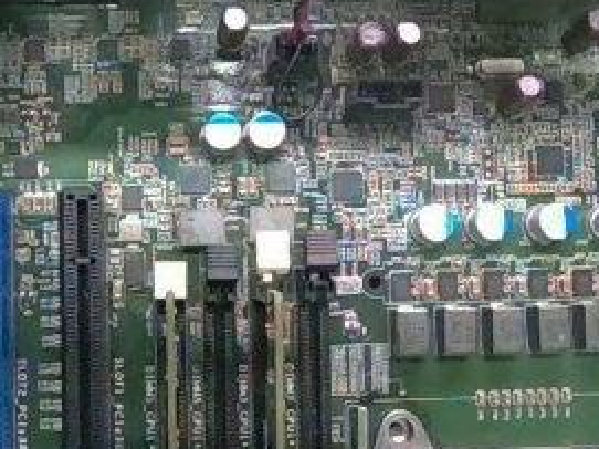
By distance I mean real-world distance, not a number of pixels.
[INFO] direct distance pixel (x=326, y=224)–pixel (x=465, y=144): 3.6 cm
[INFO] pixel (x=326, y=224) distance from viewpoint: 19.5 cm
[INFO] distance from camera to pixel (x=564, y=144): 20.3 cm
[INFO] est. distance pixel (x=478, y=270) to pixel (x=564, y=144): 3.5 cm
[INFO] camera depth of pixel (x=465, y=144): 20.0 cm
